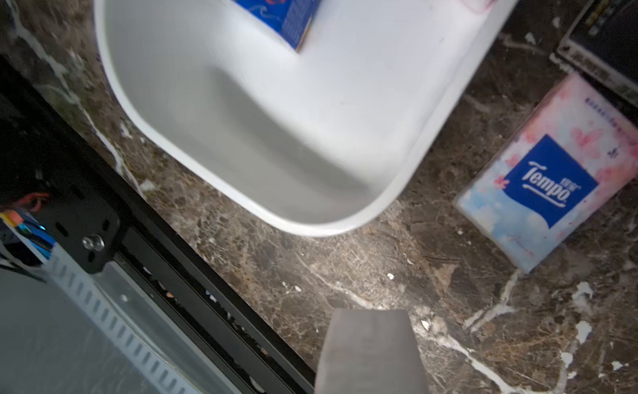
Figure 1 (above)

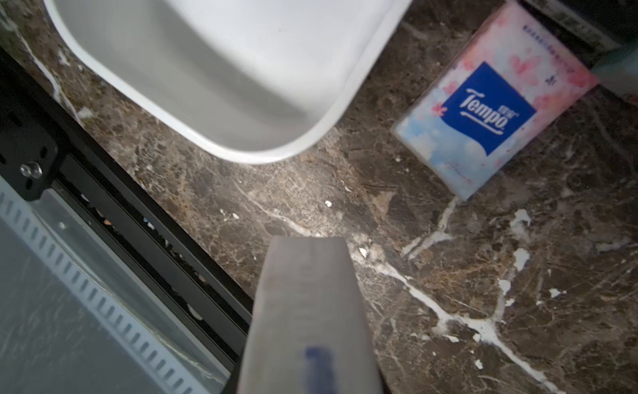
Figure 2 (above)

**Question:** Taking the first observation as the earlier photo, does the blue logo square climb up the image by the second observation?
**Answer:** yes

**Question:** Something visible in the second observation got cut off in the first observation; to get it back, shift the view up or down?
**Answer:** down

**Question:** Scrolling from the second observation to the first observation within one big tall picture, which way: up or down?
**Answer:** up

